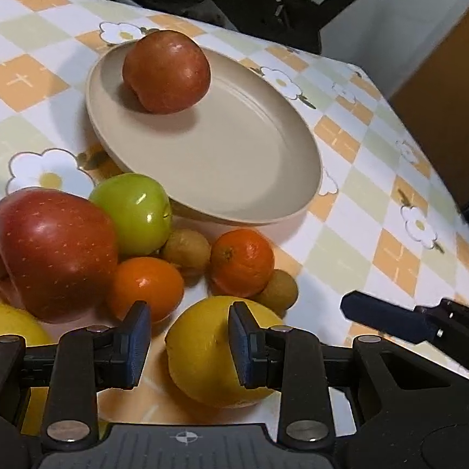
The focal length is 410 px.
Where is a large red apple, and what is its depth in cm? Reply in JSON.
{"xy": [49, 242], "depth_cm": 15.5}
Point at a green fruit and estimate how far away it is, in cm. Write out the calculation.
Position in the image: (134, 200)
Edge pixels: (116, 175), (157, 249)
Size in pixels = √((157 − 116)² + (249 − 175)²) = 85 px
Physical size ≈ 4.4 cm
Distance from the camera = focal length × physical size ÷ size in pixels = 410 × 4.4 ÷ 85 = 21.2 cm
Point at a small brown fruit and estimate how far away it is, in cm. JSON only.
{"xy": [278, 295], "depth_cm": 23.5}
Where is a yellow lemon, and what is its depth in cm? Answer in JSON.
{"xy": [197, 340], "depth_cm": 16.1}
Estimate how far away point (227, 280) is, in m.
0.226
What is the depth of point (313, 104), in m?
0.438
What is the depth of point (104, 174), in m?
0.261
